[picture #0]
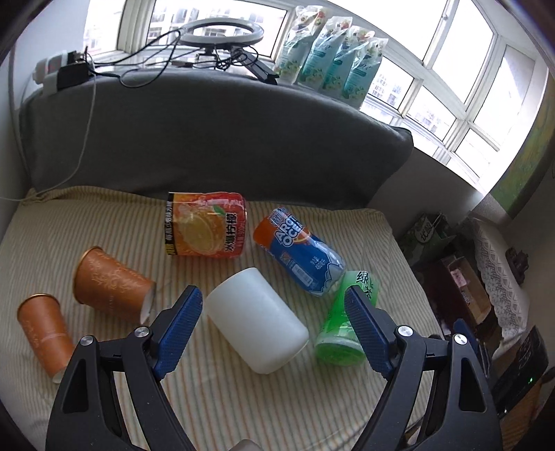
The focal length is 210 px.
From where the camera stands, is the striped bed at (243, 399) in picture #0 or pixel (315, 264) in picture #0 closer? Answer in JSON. {"estimate": "striped bed at (243, 399) in picture #0"}
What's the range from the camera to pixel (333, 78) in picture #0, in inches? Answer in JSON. {"estimate_in": 16.0}
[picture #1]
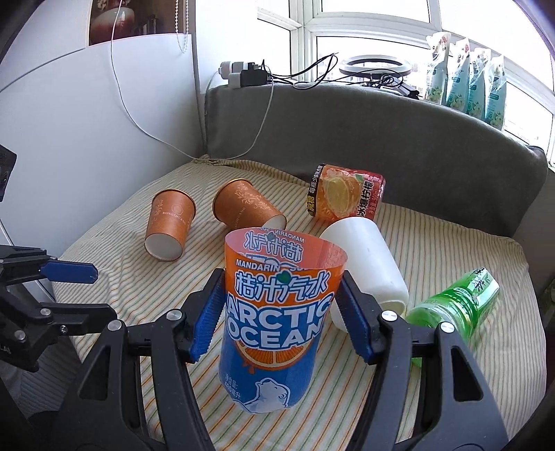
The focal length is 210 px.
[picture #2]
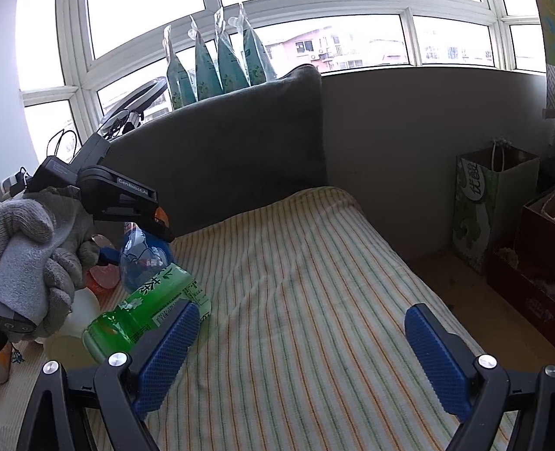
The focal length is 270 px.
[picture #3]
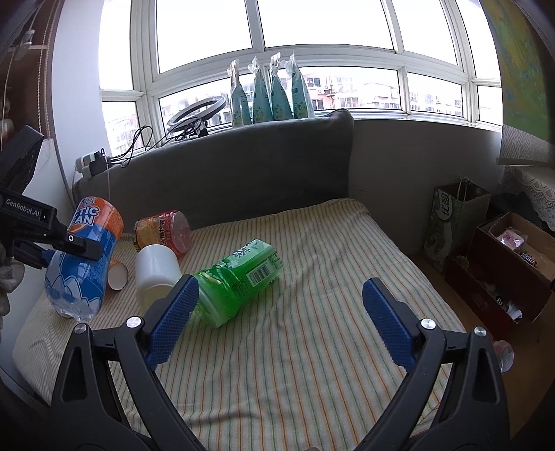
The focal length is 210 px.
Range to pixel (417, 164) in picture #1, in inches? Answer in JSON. {"estimate_in": 12.4}
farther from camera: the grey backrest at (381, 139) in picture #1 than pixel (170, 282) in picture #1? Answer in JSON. {"estimate": true}
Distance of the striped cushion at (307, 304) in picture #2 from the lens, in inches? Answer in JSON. {"estimate_in": 8.6}
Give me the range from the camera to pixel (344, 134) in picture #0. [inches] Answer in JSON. {"estimate_in": 13.1}
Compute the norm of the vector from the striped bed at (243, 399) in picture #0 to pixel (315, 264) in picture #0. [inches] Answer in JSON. {"estimate_in": 6.4}
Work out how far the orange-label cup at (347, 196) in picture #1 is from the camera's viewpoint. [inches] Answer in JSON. {"estimate_in": 9.8}
